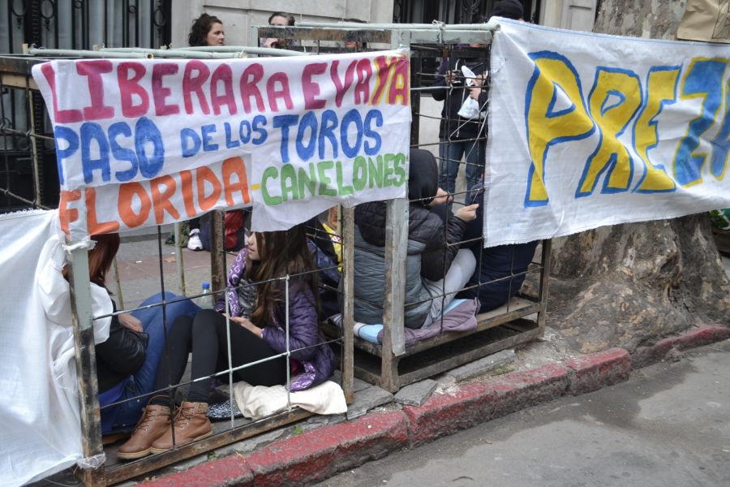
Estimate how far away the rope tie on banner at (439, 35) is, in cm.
402.0
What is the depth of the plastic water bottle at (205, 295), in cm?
472.7
